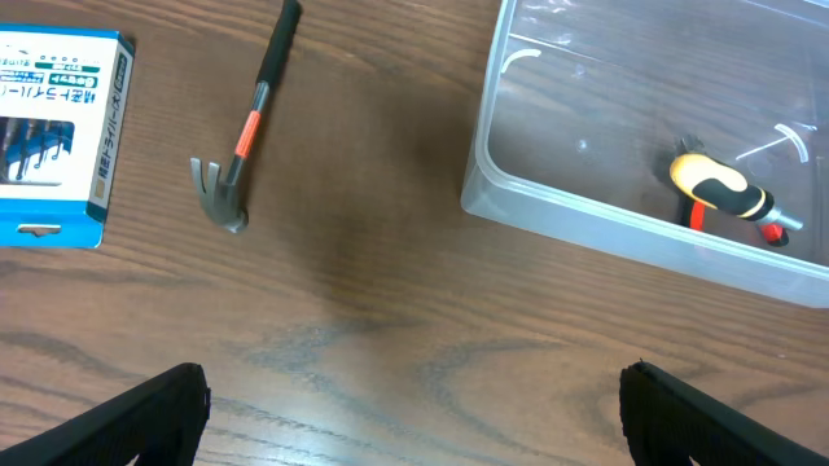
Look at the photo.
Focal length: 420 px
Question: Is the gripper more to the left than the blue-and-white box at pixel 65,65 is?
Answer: no

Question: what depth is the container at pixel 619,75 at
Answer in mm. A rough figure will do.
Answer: 353

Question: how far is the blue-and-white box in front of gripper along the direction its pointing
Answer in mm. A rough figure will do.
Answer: 227

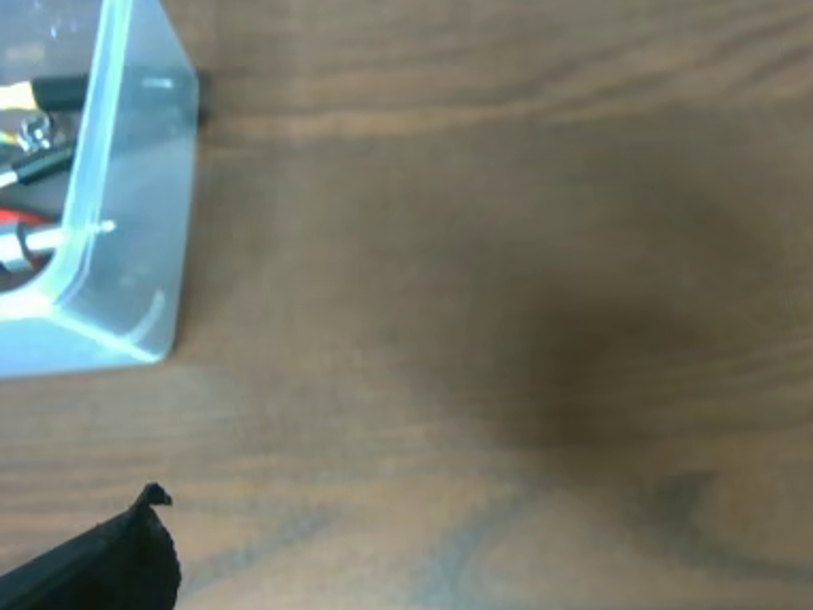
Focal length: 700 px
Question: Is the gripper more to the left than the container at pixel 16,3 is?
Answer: no

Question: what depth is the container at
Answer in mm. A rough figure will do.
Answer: 317

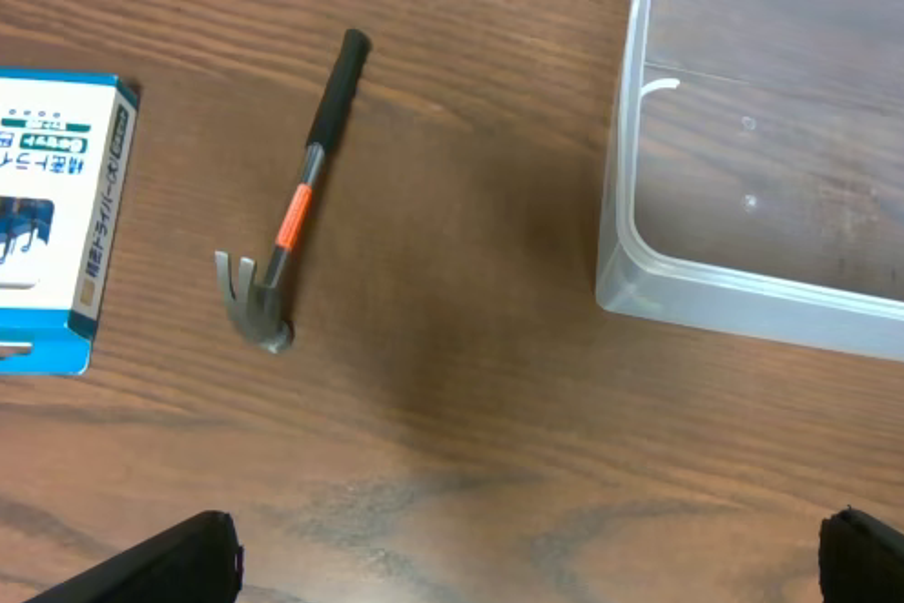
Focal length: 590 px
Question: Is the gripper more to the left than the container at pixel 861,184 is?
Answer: yes

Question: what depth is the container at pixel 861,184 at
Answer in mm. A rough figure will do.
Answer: 357

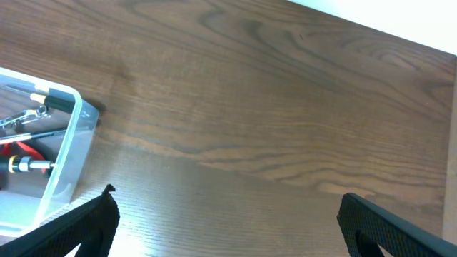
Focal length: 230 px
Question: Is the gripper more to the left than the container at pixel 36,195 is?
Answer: no

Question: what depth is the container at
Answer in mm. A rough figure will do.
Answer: 360

